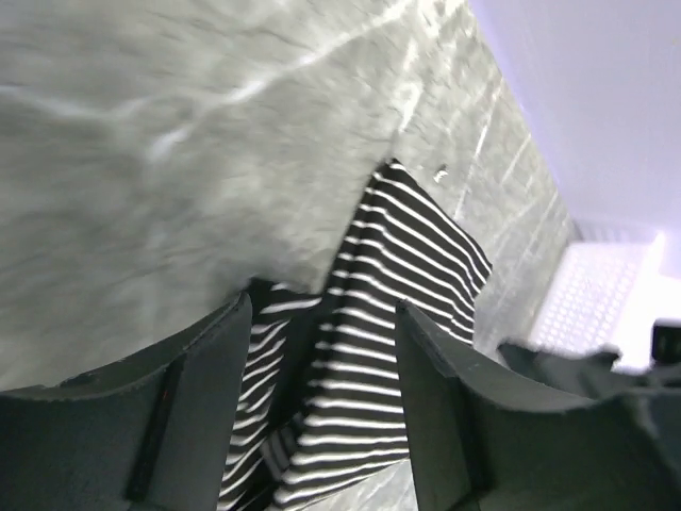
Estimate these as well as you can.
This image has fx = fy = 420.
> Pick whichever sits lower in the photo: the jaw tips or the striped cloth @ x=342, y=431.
the striped cloth @ x=342, y=431
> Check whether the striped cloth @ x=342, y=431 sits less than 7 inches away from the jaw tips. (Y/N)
Y
